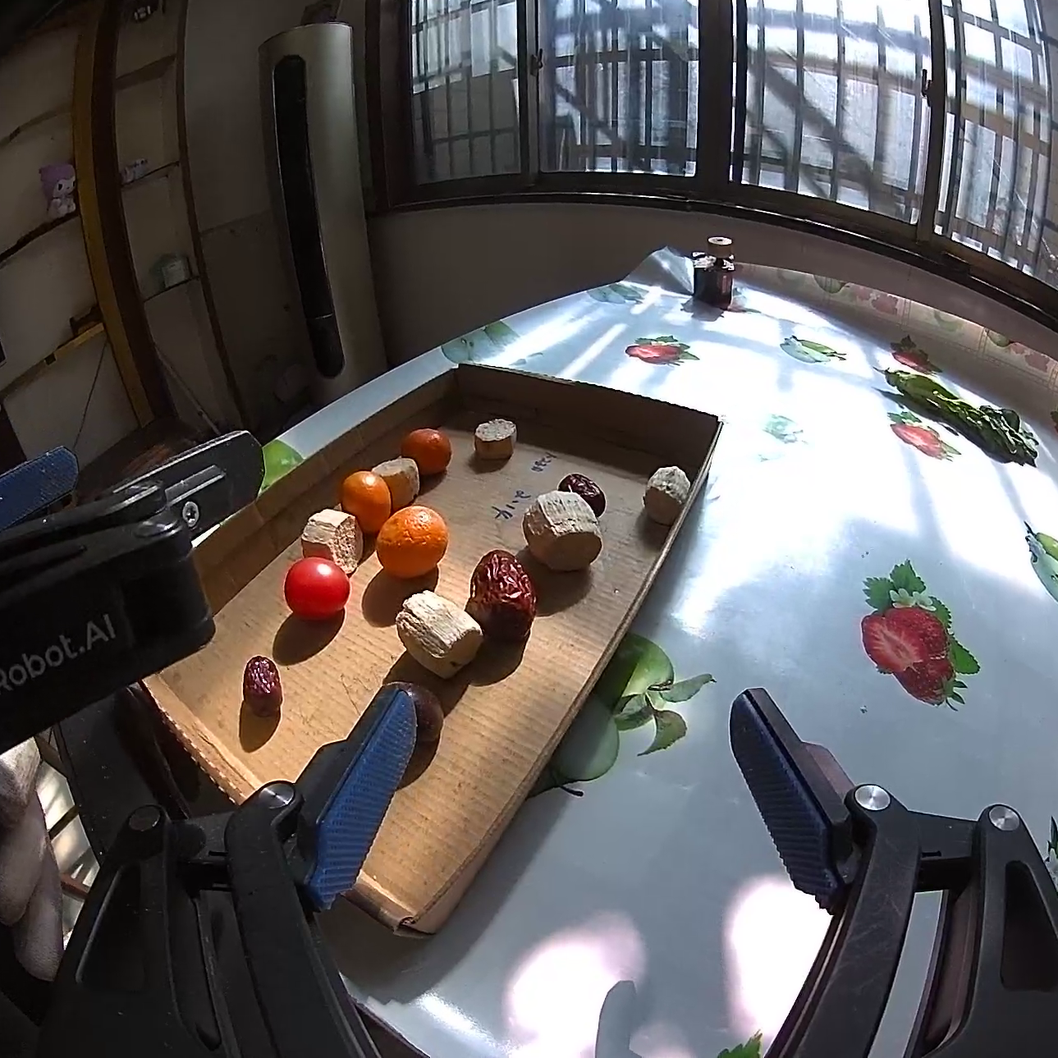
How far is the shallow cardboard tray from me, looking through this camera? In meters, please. 0.192
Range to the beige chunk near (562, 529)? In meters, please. 0.223
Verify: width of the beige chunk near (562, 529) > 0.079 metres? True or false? false
